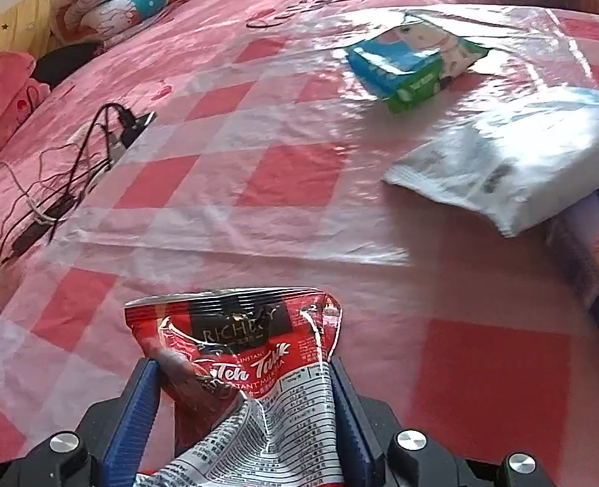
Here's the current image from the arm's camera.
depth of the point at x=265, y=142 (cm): 25
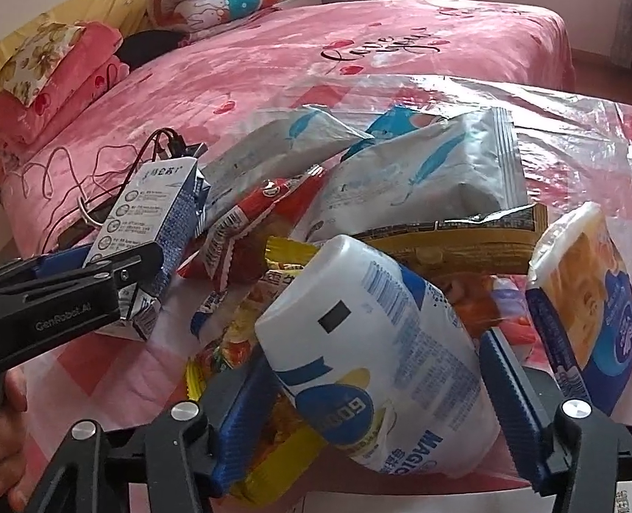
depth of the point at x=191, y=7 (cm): 156
